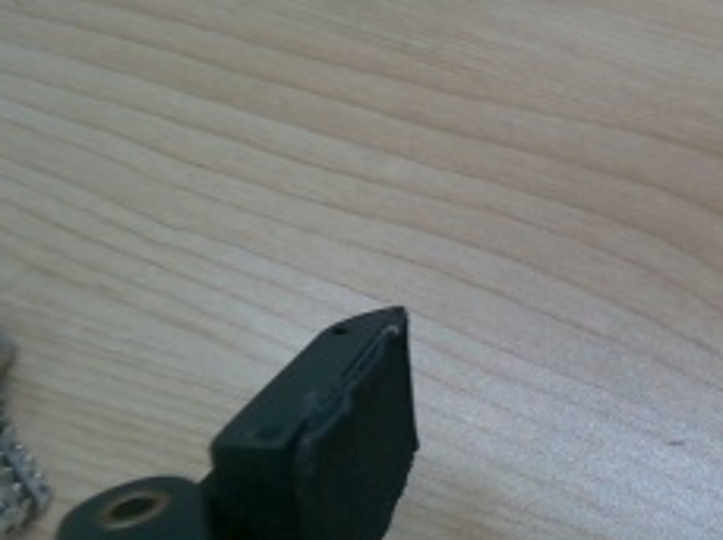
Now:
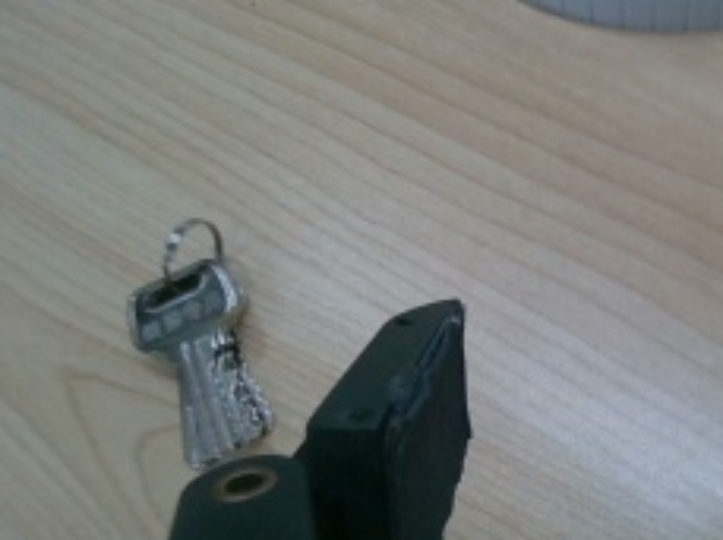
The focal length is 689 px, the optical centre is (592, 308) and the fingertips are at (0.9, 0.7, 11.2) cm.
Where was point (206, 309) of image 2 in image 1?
out of view
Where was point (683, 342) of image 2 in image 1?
[570, 307]
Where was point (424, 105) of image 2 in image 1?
[234, 85]
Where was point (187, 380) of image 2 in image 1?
out of view
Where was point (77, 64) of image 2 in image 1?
out of view
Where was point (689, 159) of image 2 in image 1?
[555, 97]
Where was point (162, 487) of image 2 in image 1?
out of view
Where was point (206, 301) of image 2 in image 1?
out of view
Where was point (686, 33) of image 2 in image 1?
out of view
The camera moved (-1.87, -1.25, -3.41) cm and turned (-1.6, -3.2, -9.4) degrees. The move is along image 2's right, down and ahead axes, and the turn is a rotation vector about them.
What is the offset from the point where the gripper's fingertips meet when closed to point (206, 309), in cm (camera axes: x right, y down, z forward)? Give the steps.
Same point in image 1: out of view, so can't triangulate
Depth ≈ 16.5 cm
Right of the camera = (x - centre x) · depth / focal length = (206 - 592) · 16.5 / 689 = -9.2 cm
Down from the camera = (y - centre y) · depth / focal length = (309 - 308) · 16.5 / 689 = 0.0 cm
From the fingertips = (right, down, depth) - fingertips = (-9.2, 0.0, 16.5) - (0.9, 0.7, 11.2) = (-10.1, -0.7, 5.3) cm
Between the fingers? no
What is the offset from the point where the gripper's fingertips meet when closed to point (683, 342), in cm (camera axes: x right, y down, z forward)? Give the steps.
Same point in image 1: (570, 307)
Lens distortion: small
Corrected for the turn = (570, 307) rotated by (1.6, 3.2, 9.4) degrees = (610, 287)
Disparity in x = 610 - 683 = -73 px
Pixels from centre = 610 - 592 = 18 px
Depth = (focal length · move right - pixels from centre · move ahead) / disparity = (689 · (-1.87) - 18 · (-3.41)) / (-73) = (-1288.43 - (-61.38)) / (-73) = -1227.05 / (-73) = 16.8 cm
Right of the camera = (x - centre x) · depth / focal length = (683 - 592) · 16.8 / 689 = 2.2 cm
Down from the camera = (y - centre y) · depth / focal length = (342 - 308) · 16.8 / 689 = 0.8 cm
From the fingertips = (right, down, depth) - fingertips = (2.2, 0.8, 16.8) - (0.9, 0.7, 11.2) = (1.3, 0.1, 5.6) cm
Between the fingers? no
